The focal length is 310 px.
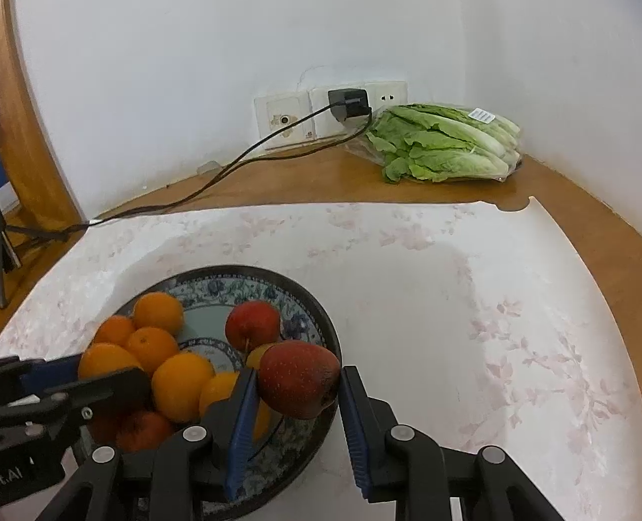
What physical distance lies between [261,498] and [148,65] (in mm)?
509

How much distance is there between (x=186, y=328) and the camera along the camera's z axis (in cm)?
19.2

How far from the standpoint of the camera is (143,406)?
119mm

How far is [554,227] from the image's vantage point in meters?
0.232

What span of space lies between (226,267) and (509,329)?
0.200 metres

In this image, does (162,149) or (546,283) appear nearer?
(546,283)

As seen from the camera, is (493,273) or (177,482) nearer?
(177,482)

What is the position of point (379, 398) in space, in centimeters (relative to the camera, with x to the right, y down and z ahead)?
(3.1, 7.1, 14.8)

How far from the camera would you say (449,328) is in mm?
177

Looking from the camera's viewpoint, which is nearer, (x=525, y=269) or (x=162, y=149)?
(x=525, y=269)

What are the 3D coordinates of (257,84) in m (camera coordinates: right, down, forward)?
(-0.092, -0.276, 0.417)

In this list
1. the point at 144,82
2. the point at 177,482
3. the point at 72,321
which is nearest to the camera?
the point at 177,482

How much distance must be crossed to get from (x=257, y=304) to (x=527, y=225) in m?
0.257

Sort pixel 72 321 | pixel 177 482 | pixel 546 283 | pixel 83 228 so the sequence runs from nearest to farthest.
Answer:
pixel 177 482 → pixel 546 283 → pixel 72 321 → pixel 83 228

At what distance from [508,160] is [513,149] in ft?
0.136

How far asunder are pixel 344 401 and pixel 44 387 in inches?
5.80

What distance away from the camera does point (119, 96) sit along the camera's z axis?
13.40 inches

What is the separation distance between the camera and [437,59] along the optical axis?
0.470m

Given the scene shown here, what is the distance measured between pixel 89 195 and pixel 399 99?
55.7cm

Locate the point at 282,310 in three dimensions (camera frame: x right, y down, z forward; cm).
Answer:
(-2.4, 3.1, 19.2)

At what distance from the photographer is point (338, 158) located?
0.424 m

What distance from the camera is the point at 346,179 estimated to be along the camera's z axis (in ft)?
1.209

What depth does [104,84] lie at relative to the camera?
0.318 metres
